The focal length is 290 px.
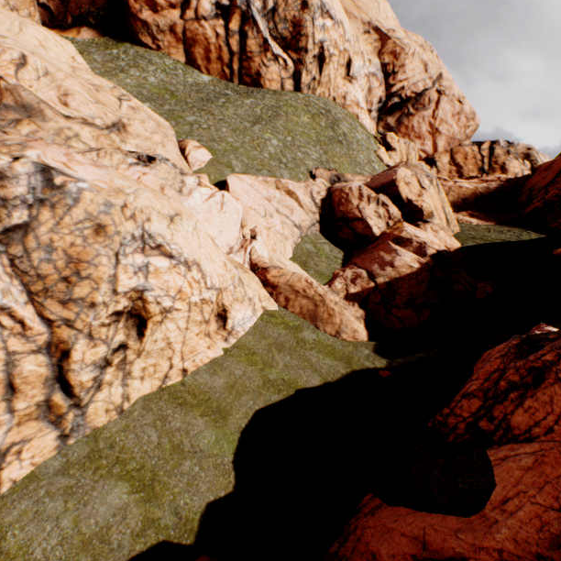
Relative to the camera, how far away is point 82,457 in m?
9.11

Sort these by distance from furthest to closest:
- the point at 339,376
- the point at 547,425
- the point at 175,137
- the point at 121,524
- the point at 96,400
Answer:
the point at 175,137
the point at 339,376
the point at 96,400
the point at 121,524
the point at 547,425

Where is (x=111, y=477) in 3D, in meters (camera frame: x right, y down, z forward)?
(-5.22, 6.07, 8.89)

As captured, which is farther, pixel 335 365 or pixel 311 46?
pixel 311 46

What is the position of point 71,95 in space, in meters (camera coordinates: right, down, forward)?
(-13.56, -11.92, 18.88)

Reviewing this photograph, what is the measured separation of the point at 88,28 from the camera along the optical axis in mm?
38362

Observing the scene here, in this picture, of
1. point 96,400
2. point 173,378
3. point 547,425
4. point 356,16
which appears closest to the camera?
point 547,425

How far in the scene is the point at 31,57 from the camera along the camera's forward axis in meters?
18.4

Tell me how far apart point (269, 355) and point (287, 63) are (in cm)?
4285

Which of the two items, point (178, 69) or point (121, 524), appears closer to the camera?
point (121, 524)

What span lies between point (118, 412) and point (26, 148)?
29.9 ft

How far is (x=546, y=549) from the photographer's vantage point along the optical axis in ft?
17.7

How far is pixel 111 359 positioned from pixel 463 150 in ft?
247

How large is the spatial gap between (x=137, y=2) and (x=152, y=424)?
162 ft

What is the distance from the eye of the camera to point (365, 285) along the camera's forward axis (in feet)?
63.0

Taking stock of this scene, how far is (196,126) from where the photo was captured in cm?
2860

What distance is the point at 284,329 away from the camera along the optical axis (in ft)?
51.0

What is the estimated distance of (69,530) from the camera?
7.76 metres

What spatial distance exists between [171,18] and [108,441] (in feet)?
154

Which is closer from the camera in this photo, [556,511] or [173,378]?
[556,511]

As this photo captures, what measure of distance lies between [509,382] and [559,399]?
124cm

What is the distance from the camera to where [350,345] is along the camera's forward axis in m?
15.6

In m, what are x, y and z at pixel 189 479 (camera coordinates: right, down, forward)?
(-2.93, 6.40, 9.28)
